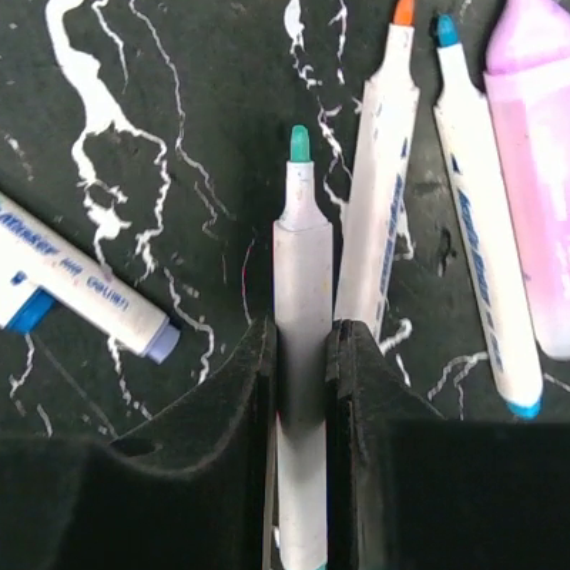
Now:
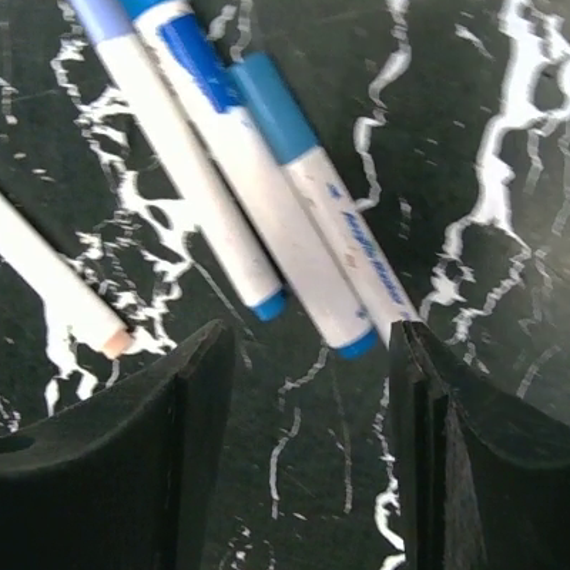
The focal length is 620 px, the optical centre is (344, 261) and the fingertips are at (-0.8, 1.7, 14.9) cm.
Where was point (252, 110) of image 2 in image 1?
out of view
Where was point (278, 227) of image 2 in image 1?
out of view
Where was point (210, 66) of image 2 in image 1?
out of view
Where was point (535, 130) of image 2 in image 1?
[96, 2]
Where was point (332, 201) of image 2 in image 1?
out of view
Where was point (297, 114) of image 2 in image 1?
out of view
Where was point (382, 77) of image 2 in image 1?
out of view
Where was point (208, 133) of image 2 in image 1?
out of view
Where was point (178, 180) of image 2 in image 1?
out of view
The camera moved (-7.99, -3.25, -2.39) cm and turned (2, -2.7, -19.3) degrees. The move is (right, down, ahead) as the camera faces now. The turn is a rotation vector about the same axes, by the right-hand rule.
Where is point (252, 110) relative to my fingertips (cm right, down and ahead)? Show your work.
Same point in image 1: out of view, so can't triangulate
Estimated depth ~ 16.8 cm
Right of the camera = (x - centre x) * depth / focal length = (252 - 344) * 16.8 / 620 = -2.5 cm
Down from the camera = (y - centre y) * depth / focal length = (110 - 261) * 16.8 / 620 = -4.1 cm
From the fingertips = (right, down, depth) - fingertips = (-2.5, -4.1, 16.8) - (-0.8, 1.7, 14.9) = (-1.7, -5.8, 1.9) cm
Is that point where the fingertips would close? no
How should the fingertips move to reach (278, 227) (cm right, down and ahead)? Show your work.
Same point in image 1: out of view, so can't triangulate
Estimated depth ~ 18.1 cm
Right of the camera = (x - centre x) * depth / focal length = (278 - 344) * 18.1 / 620 = -1.9 cm
Down from the camera = (y - centre y) * depth / focal length = (227 - 261) * 18.1 / 620 = -1.0 cm
From the fingertips = (right, down, depth) - fingertips = (-1.9, -1.0, 18.1) - (-0.8, 1.7, 14.9) = (-1.1, -2.7, 3.2) cm
Is that point where the fingertips would close? no
